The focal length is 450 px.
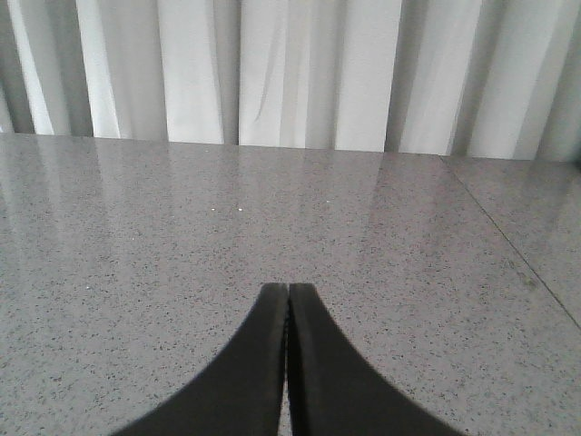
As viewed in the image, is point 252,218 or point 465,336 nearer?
point 465,336

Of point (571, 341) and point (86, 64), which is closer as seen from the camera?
point (571, 341)

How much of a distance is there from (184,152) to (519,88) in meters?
0.590

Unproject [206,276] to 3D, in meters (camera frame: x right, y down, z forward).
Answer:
(-0.088, 0.075, 0.488)

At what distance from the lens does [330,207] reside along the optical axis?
25.22 inches

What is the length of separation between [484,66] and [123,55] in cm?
62.7

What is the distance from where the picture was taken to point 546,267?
0.545m

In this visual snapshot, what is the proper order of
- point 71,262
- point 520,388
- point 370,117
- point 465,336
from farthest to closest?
1. point 370,117
2. point 71,262
3. point 465,336
4. point 520,388

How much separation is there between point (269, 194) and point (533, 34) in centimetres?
50.3

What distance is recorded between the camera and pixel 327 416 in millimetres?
60

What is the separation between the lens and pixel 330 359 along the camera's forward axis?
7.8 cm

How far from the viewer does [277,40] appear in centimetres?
73.2

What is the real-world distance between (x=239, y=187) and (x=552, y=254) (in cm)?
43.2

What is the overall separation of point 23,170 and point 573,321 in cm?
74.9

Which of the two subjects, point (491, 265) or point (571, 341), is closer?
point (571, 341)

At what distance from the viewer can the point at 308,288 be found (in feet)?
0.352

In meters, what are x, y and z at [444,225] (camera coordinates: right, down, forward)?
(0.216, 0.025, 0.617)

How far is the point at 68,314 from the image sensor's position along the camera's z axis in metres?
0.425

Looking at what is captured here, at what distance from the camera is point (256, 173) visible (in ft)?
2.381

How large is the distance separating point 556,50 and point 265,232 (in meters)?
0.589

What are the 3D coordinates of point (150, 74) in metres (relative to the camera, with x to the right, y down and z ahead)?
(-0.242, -0.233, 0.792)

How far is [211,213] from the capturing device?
0.604 m

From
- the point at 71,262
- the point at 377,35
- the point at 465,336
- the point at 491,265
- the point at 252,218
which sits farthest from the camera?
the point at 377,35
